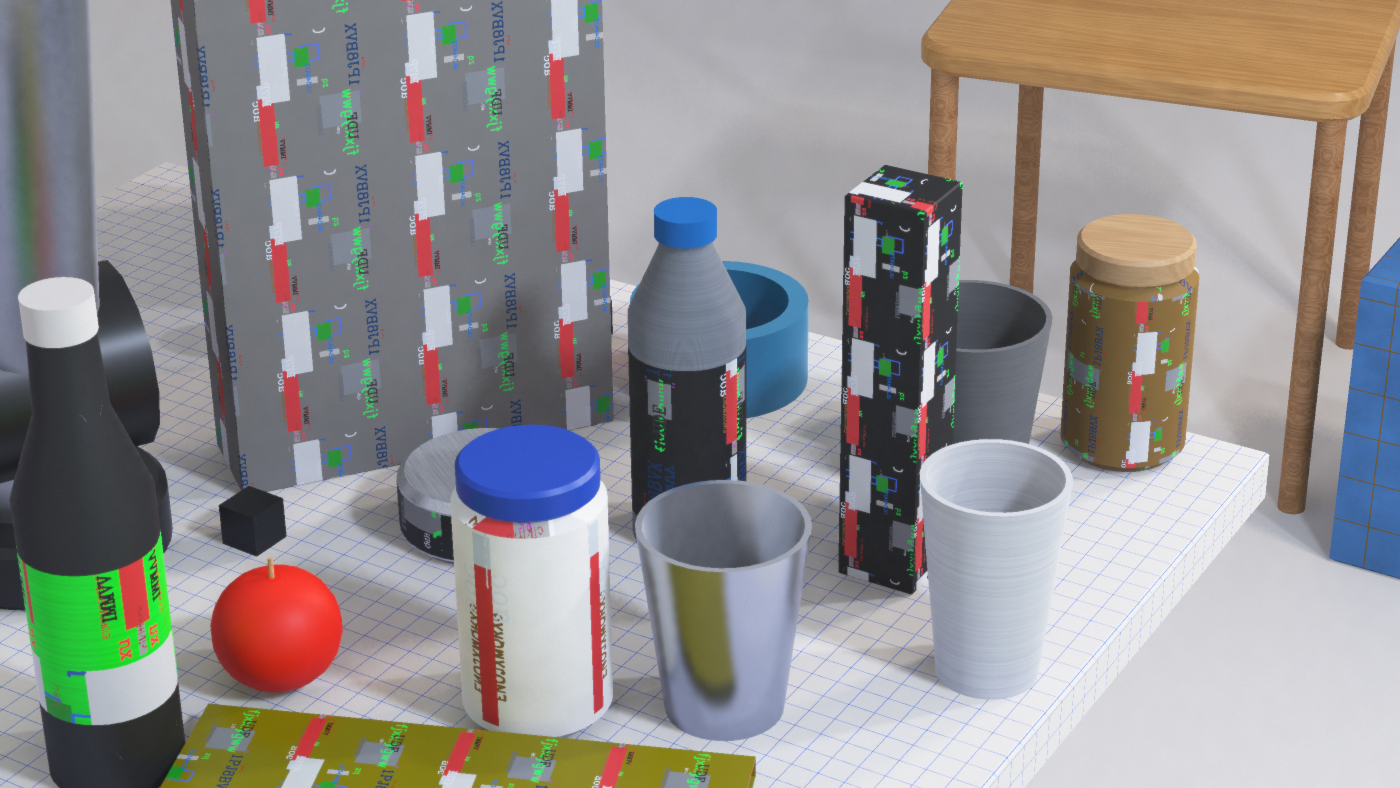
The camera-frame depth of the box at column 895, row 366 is 1.3 m.
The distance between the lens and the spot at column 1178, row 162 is 3.6 m.
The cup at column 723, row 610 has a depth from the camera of 1.2 m.
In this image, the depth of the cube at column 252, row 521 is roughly 1.4 m.
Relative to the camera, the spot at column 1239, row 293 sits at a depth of 3.3 m.
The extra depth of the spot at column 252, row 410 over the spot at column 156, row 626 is 0.2 m.
